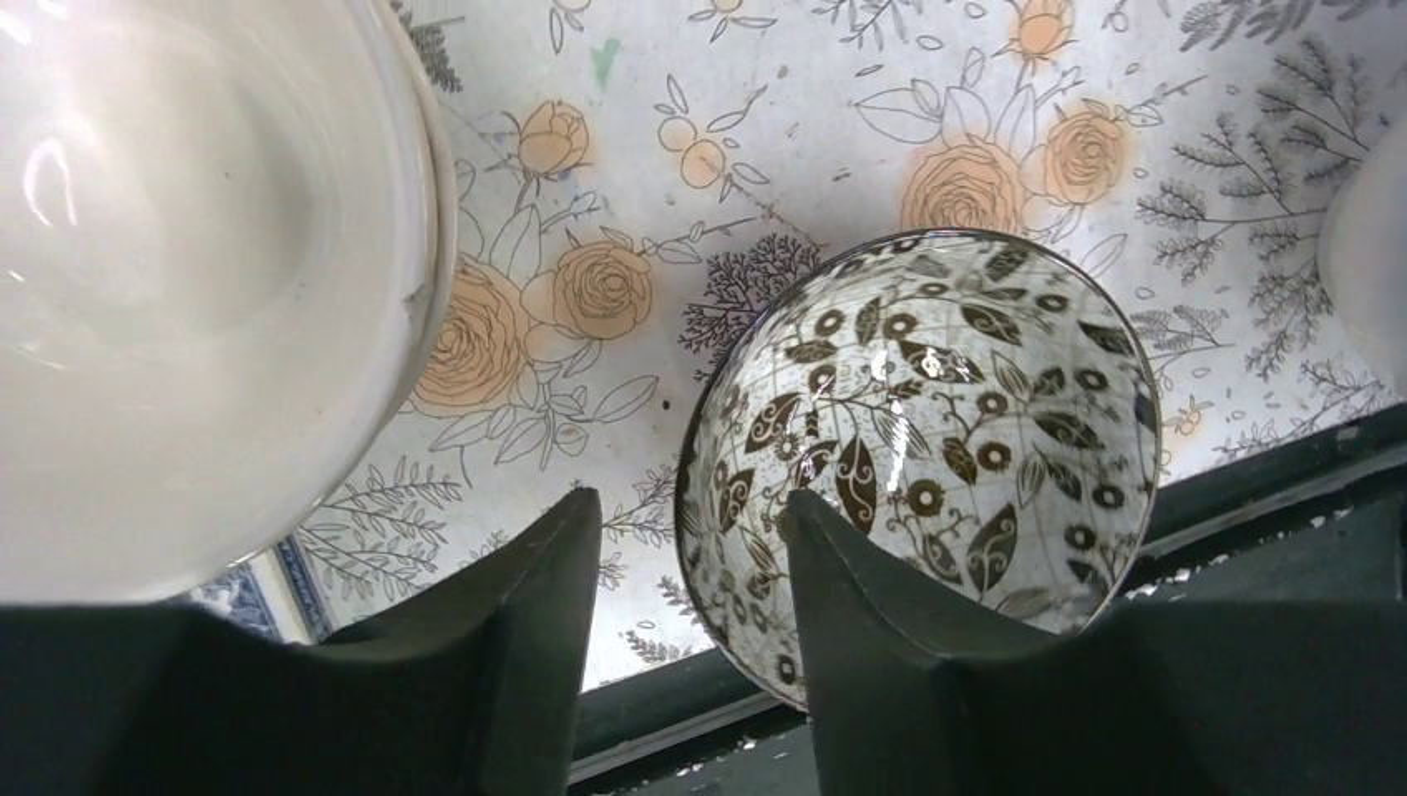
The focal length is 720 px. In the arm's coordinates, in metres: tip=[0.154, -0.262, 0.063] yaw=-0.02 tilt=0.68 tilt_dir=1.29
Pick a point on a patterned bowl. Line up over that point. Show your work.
Patterned bowl: pixel (929, 390)
Where the gripper would land: (657, 429)
Gap right in the image ≈ 0.076 m
Gap up in the image ≈ 0.012 m
Image right, in the arm's axes = (cos(yaw), sin(yaw)) = (cos(-0.02), sin(-0.02)) = (1.000, -0.020)
Image up, in the arm's axes = (-sin(yaw), cos(yaw)) = (0.020, 1.000)
Move = gap right · image right + gap up · image up = 0.076 · (1.000, -0.020) + 0.012 · (0.020, 1.000) = (0.076, 0.010) m
New position = tip + move = (0.154, -0.262) + (0.076, 0.010) = (0.230, -0.252) m
Distance to move = √(0.076² + 0.010²) = 0.077 m
Lined up to begin with (within 0.02 m)? 0.077 ≥ 0.02, so no
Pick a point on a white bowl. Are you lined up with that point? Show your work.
White bowl: pixel (221, 236)
Where the gripper would land: (657, 429)
Gap right in the image ≈ -0.092 m
Gap up in the image ≈ 0.053 m
Image right, in the arm's axes = (cos(yaw), sin(yaw)) = (cos(-0.02), sin(-0.02)) = (1.000, -0.020)
Image up, in the arm's axes = (-sin(yaw), cos(yaw)) = (0.020, 1.000)
Move = gap right · image right + gap up · image up = -0.092 · (1.000, -0.020) + 0.053 · (0.020, 1.000) = (-0.091, 0.055) m
New position = tip + move = (0.154, -0.262) + (-0.091, 0.055) = (0.063, -0.207) m
Distance to move = √((-0.091)² + 0.055²) = 0.106 m
Lined up (within 0.02 m)? 0.106 ≥ 0.02, so no
